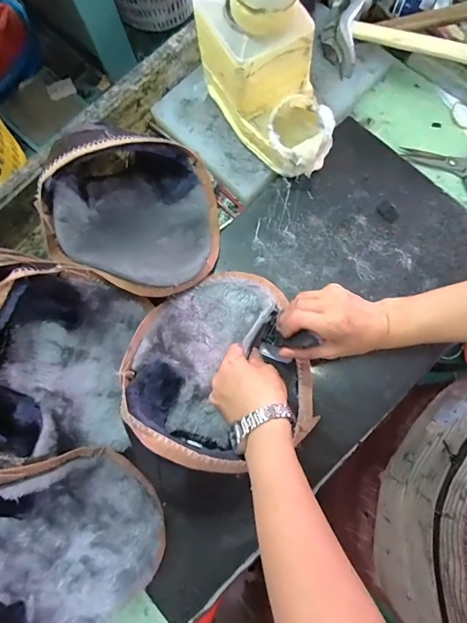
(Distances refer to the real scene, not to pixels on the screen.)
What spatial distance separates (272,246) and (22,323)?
314 mm

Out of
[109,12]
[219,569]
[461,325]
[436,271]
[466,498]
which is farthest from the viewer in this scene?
[109,12]

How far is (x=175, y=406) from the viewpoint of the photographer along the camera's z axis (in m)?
0.427

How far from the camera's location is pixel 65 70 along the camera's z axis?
1.400 meters

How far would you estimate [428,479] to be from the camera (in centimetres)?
38.2

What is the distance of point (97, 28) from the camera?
3.720ft

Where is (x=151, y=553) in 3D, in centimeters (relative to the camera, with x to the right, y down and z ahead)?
(-8.9, 26.2, 40.2)

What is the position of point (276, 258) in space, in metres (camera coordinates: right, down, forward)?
(0.056, -0.069, 0.485)

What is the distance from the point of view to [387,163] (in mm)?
497

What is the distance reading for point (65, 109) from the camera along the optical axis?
1.304 m

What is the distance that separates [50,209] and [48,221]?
0.047 ft

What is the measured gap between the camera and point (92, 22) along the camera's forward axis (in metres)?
1.113

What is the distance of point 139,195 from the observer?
1.665 ft

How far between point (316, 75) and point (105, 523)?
635 millimetres

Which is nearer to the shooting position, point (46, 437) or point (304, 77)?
point (46, 437)

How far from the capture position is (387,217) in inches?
18.98

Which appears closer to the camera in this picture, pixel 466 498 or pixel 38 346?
pixel 466 498

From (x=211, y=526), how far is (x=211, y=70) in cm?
56.3

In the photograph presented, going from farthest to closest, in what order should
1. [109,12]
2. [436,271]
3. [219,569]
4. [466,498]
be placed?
[109,12], [436,271], [219,569], [466,498]

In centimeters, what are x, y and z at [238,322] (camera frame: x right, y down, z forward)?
(0.7, 1.4, 45.7)

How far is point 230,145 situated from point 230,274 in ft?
0.629

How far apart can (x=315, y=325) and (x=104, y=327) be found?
0.245 meters

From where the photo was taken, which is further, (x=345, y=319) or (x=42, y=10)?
(x=42, y=10)
